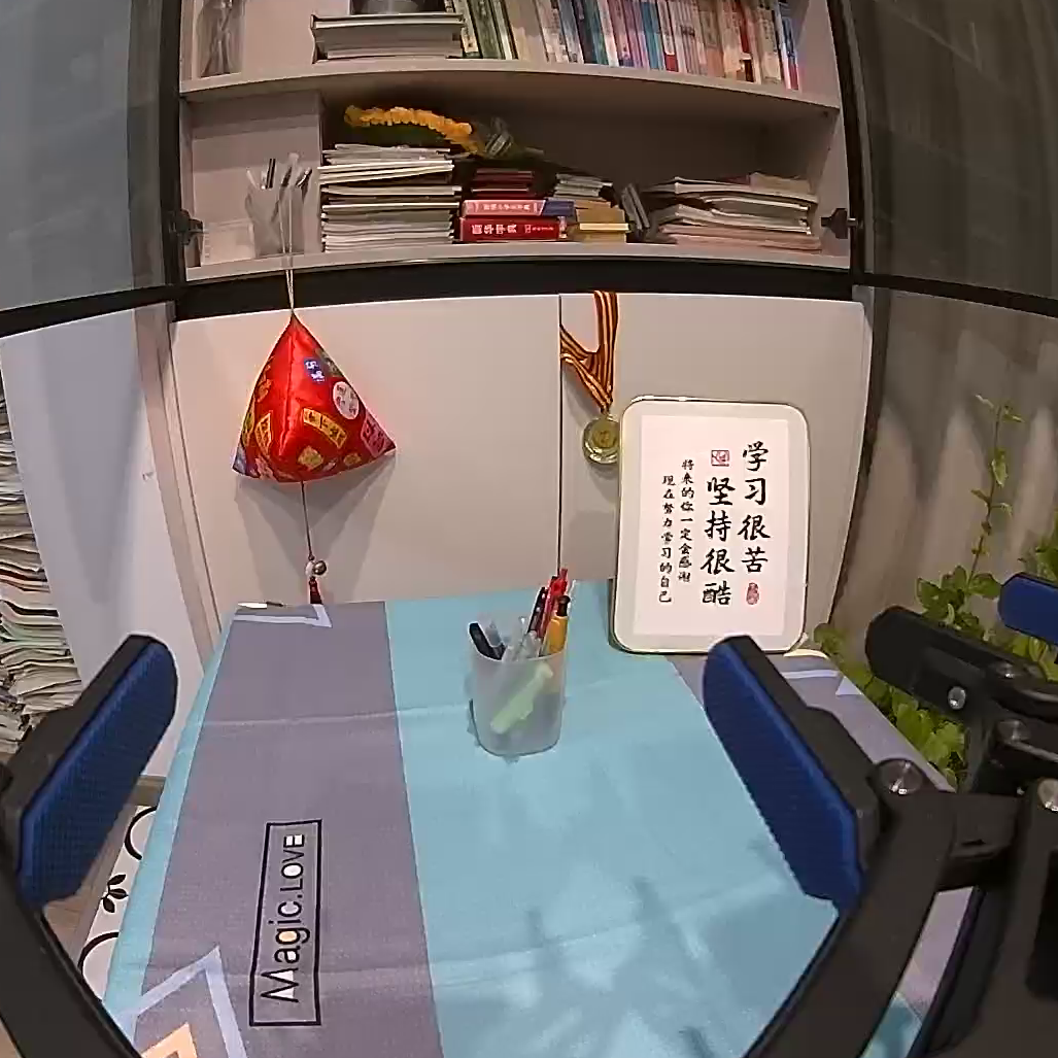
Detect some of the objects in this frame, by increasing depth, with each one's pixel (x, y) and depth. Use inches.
1. translucent pen holder: [516, 707]; 16.9 in
2. white framed sign: [713, 537]; 21.9 in
3. stack of papers: [419, 34]; 28.7 in
4. book: [472, 229]; 31.0 in
5. stack of papers: [372, 196]; 31.6 in
6. gold medal: [601, 437]; 33.5 in
7. stack of papers: [756, 210]; 35.4 in

